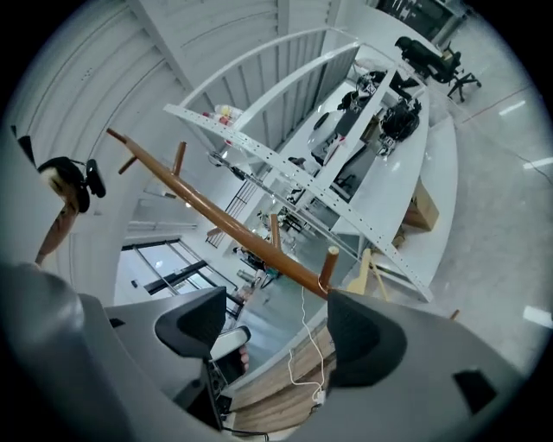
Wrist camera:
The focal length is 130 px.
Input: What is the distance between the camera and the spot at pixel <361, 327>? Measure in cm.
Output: 4.7cm
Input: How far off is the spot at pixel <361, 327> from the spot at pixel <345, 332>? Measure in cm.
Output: 1.7cm
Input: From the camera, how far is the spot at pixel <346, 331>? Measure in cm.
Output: 5.7cm
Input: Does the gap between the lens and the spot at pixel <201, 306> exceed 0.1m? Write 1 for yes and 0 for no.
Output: 0
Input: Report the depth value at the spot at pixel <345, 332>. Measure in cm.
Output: 5.8cm
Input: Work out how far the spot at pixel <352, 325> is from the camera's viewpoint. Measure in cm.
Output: 5.3cm
